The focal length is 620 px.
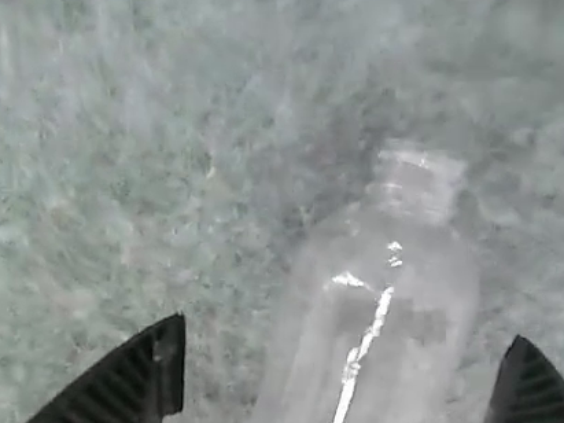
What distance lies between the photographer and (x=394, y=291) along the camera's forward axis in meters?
0.170

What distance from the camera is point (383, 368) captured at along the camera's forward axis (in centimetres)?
17.5

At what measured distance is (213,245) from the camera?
16.2cm

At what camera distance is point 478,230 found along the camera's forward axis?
0.170 metres

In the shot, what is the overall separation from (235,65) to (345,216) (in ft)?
0.157

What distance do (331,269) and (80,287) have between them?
6.7 centimetres

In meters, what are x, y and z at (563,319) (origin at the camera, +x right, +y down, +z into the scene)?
(0.081, 0.031, 0.180)

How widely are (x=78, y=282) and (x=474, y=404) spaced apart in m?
0.119

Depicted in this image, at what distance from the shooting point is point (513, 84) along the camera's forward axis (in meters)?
0.162

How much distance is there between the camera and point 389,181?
0.164 m

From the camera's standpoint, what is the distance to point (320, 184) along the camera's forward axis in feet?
0.530

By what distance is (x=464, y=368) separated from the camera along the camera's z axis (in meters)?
0.181

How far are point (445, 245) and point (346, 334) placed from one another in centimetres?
3.7

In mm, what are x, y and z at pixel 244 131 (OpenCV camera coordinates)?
(-9, -20, 156)

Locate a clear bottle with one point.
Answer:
(367, 376)
